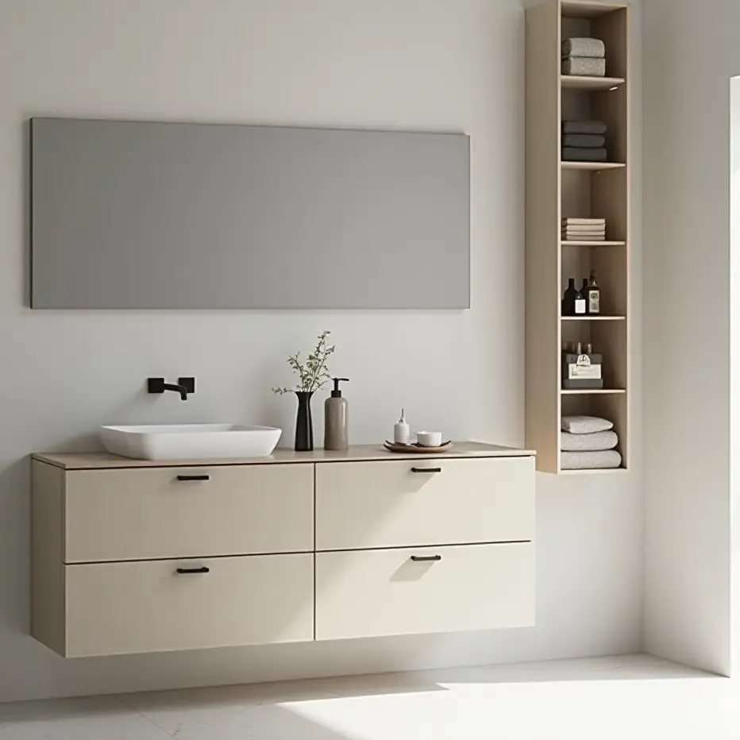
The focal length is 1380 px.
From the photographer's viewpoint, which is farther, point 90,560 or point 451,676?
point 451,676

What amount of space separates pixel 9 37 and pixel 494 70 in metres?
1.76

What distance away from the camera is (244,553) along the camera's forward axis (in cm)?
436

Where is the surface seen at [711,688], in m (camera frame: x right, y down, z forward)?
(1.18, 1.11, 4.80)

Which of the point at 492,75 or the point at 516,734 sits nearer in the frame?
the point at 516,734

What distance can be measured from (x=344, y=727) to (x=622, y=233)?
6.80ft

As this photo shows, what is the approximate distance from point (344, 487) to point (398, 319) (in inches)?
32.2

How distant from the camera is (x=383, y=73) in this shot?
16.4 ft

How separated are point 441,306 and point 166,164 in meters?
1.12

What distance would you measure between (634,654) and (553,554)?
53 cm

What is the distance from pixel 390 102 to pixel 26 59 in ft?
4.24

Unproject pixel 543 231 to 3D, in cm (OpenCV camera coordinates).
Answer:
(64, -51, 508)

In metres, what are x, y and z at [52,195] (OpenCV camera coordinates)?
(-1.04, -0.57, 4.54)

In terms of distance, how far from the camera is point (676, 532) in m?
5.24

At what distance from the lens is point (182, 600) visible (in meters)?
4.29

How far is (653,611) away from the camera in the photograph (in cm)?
536

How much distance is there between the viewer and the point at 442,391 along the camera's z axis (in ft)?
16.7

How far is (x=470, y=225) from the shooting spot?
513 centimetres

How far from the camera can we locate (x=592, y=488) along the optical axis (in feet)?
17.5

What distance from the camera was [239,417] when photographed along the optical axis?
482cm

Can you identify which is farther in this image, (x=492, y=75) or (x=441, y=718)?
(x=492, y=75)
